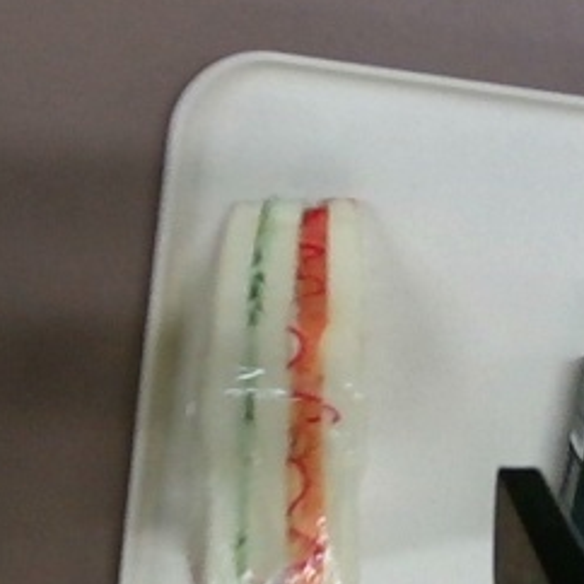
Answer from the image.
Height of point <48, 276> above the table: 0.0cm
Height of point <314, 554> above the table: 6.5cm
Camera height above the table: 35.3cm
